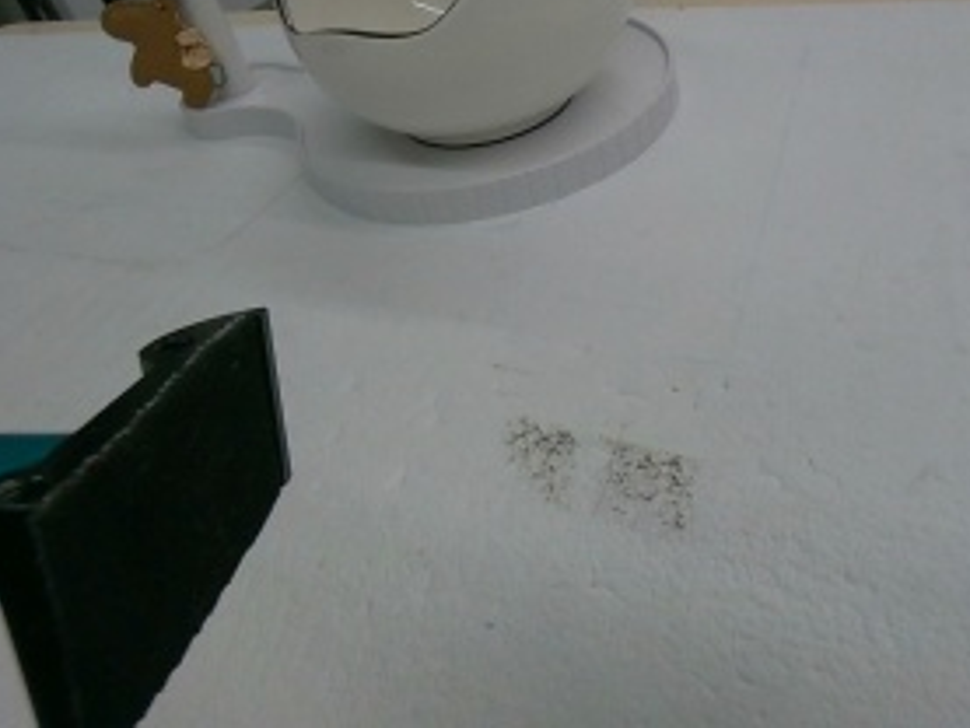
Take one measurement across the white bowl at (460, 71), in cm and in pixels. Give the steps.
Real span ≈ 12.4 cm
Edges: (281, 15), (625, 15)
Apparent span = 625 − 281 = 344 px
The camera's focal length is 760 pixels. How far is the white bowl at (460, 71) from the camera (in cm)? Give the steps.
Distance = focal length × real span / apparent span = 760 × 12.4 / 344 = 27.4 cm
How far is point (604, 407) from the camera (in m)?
0.203
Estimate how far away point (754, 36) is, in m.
0.361
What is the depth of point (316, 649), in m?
0.165
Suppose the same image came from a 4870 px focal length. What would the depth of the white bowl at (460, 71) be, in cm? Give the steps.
Distance = focal length × real span / apparent span = 4870 × 12.4 / 344 = 175.5 cm
